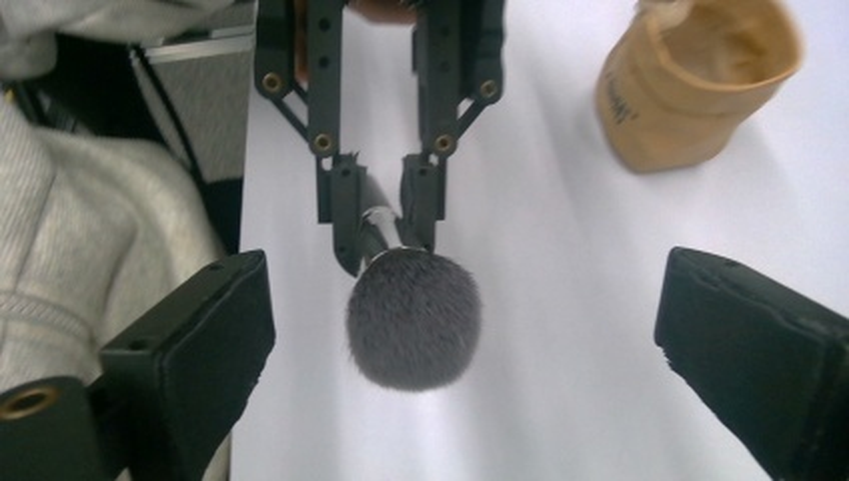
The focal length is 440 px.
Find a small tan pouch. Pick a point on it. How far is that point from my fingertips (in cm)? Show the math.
Where the fingertips would meet: at (458, 266), depth ≈ 11.2 cm
Small tan pouch: at (699, 65), depth ≈ 25.2 cm
Ahead = object depth - fingertip depth = 25.2 - 11.2 = 14.0 cm
Right of the fingertips ≈ 15.2 cm
Down from the fingertips ≈ -10.9 cm
Total distance = √(ahead² + right² + down²) = √(14.0² + 15.2² + (-10.9)²) = 23.4 cm
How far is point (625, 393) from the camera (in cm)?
21.9
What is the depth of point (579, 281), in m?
0.243
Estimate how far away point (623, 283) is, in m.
0.241
